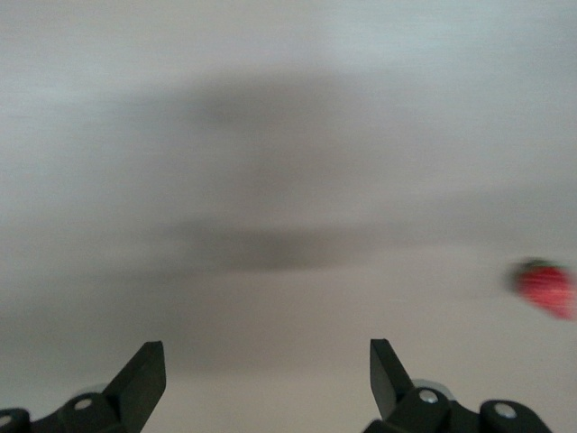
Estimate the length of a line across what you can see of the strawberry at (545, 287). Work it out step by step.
True size ≈ 3.4 cm
Edge pixels: (535, 306), (559, 265)
Size in pixels = √((559 - 535)² + (306 - 265)²) = 48 px
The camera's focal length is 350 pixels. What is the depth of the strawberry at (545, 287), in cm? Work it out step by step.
Distance from the camera = focal length × true size / size in pixels = 350 × 3.4 / 48 = 24.8 cm
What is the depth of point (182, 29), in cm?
21.6
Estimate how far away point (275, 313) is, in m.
0.298
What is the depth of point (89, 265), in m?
0.302
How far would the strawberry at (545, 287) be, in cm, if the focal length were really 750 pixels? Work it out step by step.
Distance from the camera = focal length × true size / size in pixels = 750 × 3.4 / 48 = 53.1 cm
